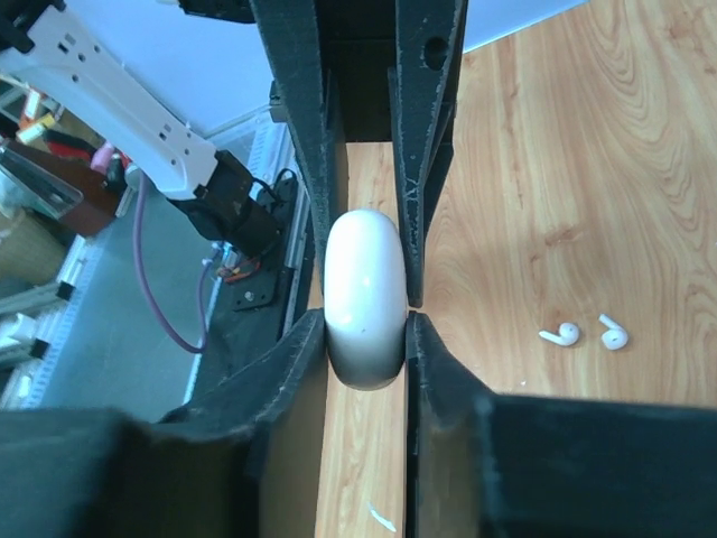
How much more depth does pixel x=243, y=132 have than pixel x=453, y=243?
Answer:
35.0cm
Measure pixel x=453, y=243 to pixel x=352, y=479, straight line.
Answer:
24.5cm
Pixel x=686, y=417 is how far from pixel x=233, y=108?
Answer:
91.6cm
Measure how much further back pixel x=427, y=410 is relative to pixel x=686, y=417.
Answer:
4.2cm
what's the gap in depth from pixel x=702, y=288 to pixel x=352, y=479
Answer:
7.8cm
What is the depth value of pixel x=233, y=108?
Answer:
86.3cm
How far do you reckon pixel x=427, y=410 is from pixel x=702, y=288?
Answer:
37.1cm
